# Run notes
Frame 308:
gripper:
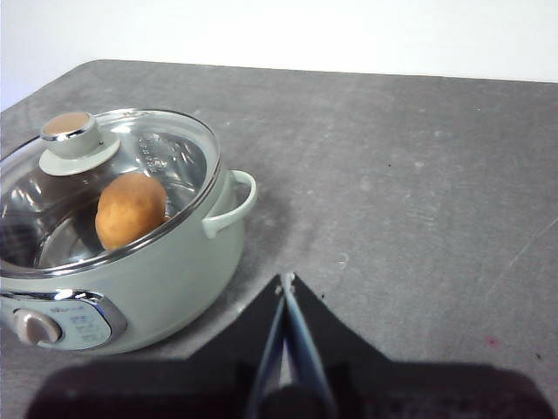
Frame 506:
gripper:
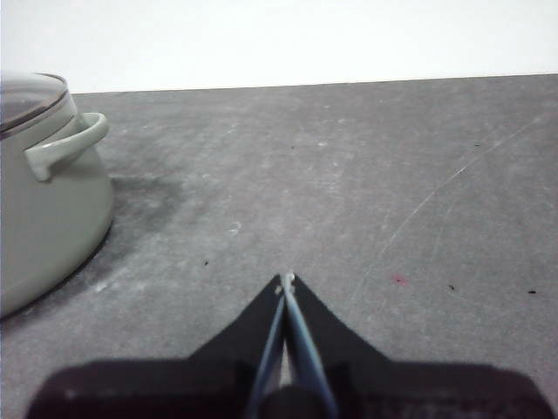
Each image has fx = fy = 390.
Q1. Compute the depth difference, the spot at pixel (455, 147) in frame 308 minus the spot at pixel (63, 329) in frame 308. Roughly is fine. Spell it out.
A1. Twenty-six centimetres.

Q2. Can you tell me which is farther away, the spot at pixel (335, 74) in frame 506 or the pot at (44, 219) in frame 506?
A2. The spot at pixel (335, 74) in frame 506.

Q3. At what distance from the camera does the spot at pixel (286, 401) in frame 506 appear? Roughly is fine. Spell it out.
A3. Nine centimetres.

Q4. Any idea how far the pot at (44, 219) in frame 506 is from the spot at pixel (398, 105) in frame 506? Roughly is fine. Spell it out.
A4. Fifty-one centimetres.

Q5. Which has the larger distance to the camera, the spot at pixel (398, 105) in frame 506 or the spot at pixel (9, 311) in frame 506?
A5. The spot at pixel (398, 105) in frame 506.

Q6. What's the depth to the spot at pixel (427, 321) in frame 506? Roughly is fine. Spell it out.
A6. Twenty-six centimetres.

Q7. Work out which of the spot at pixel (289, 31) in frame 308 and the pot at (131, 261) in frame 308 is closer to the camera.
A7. The pot at (131, 261) in frame 308.

